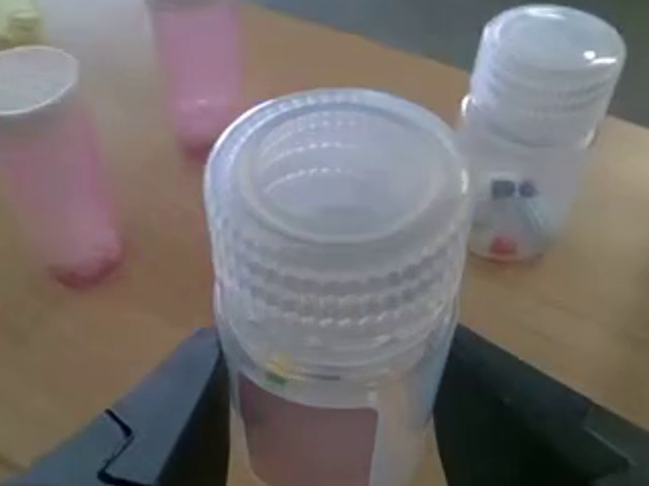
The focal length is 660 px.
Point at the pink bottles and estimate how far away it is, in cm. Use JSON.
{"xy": [60, 157], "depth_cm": 15.1}
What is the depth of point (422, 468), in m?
0.152
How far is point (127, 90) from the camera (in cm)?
25.2
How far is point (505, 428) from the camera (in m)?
0.074
